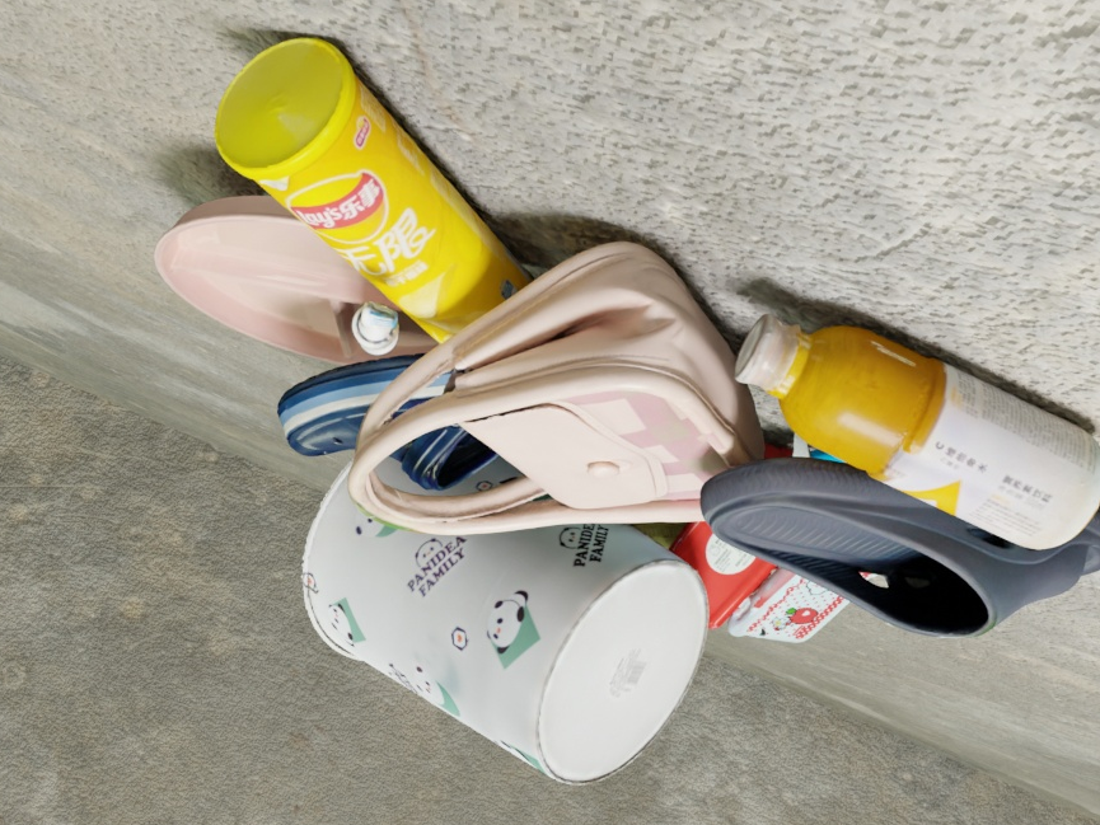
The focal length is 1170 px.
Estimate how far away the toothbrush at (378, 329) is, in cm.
67.7
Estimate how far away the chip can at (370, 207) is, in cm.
61.0
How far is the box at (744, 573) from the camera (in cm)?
91.0
